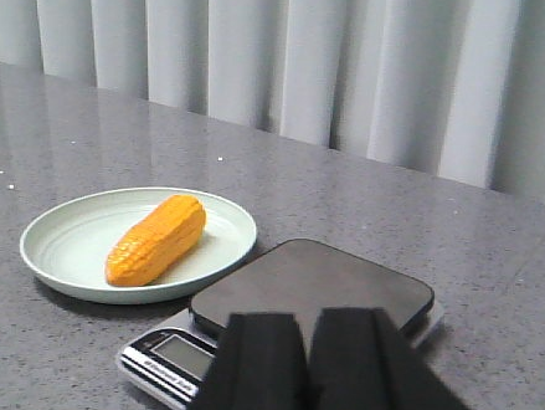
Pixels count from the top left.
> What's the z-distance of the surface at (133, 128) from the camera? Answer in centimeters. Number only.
90
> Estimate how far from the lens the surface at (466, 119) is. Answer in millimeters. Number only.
748
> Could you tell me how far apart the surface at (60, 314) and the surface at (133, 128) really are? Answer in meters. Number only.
0.46
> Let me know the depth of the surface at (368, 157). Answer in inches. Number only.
33
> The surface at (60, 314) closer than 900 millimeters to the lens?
yes
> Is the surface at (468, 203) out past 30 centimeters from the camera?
yes
